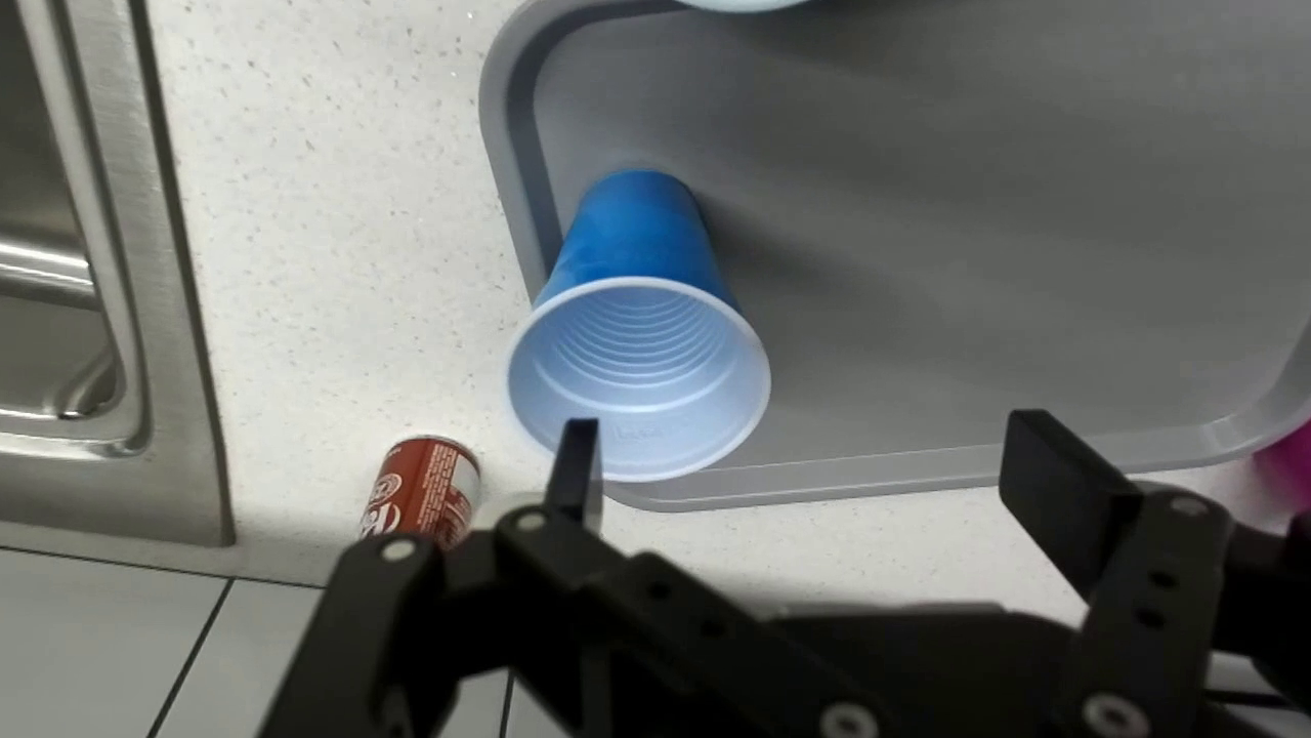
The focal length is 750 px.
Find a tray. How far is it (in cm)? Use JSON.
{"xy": [995, 175], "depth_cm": 33.4}
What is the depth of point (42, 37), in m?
0.30
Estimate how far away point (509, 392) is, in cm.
25.6
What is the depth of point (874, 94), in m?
0.31
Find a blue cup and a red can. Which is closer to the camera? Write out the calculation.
Blue cup: pixel (639, 352), depth ≈ 31.8 cm
Red can: pixel (425, 498), depth ≈ 40.2 cm
Compare the depths: 31.8 < 40.2
Closer to the camera: blue cup
